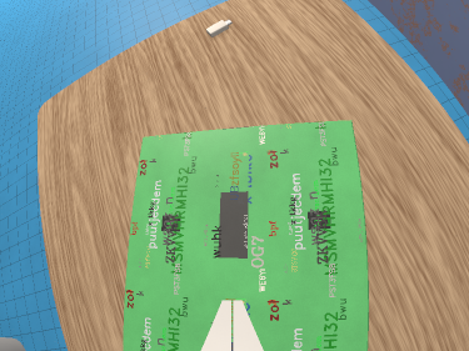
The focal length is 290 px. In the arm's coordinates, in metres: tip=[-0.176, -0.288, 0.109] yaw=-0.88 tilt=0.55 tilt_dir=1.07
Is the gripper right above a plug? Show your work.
Plug: pixel (218, 28)
Spot straight below the gripper: (238, 304)
Error right in the image ≈ -0.025 m
Error up in the image ≈ 0.276 m
Image right, in the arm's axes = (cos(yaw), sin(yaw)) = (cos(-0.88), sin(-0.88)) = (0.637, -0.771)
Image up, in the arm's axes = (-sin(yaw), cos(yaw)) = (0.771, 0.637)
Move = error right × image right + error up × image up = -0.025 × (0.637, -0.771) + 0.276 × (0.771, 0.637) = (0.197, 0.195) m
Goal = tip + move = (-0.176, -0.288) + (0.197, 0.195) = (0.021, -0.093) m
Distance to move = √(0.197² + 0.195²) = 0.277 m
Lined up (within 0.02 m)? 0.277 ≥ 0.02, so no
